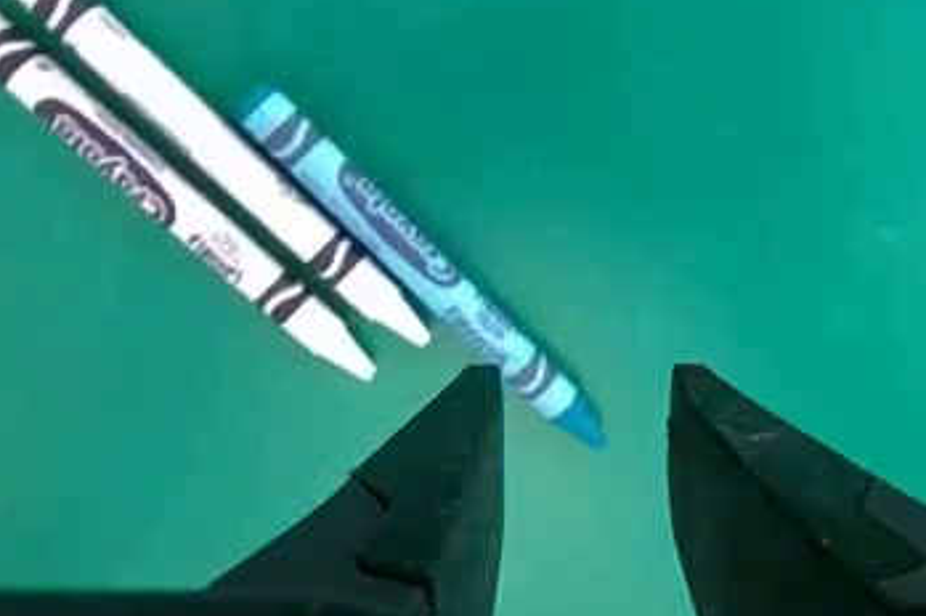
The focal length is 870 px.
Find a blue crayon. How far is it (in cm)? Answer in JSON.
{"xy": [423, 269], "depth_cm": 15.6}
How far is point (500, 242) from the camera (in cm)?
16.2
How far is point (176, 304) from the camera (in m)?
0.16
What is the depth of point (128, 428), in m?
0.17
